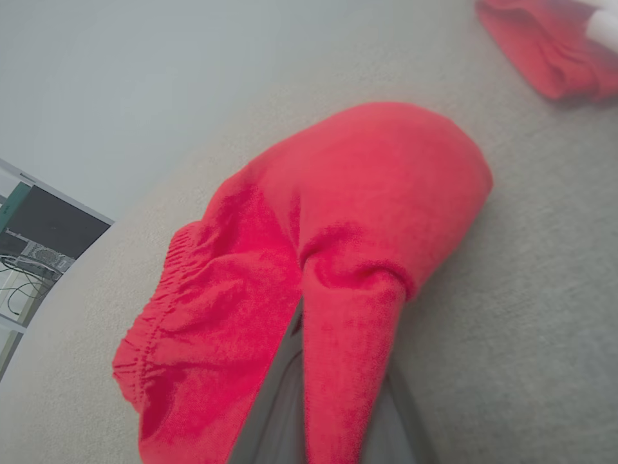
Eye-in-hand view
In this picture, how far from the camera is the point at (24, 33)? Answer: 540 mm
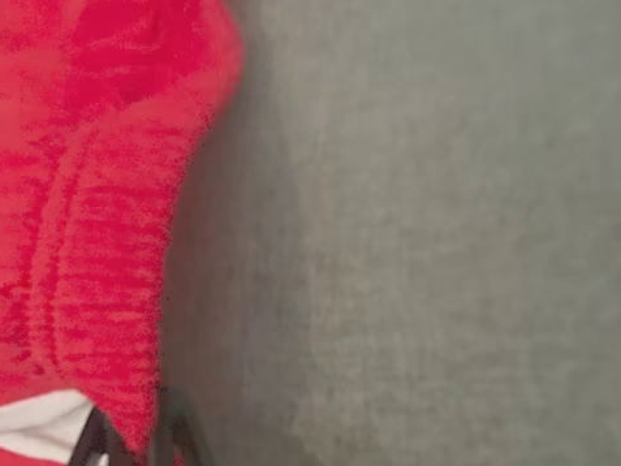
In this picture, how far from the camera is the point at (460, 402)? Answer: 105 mm
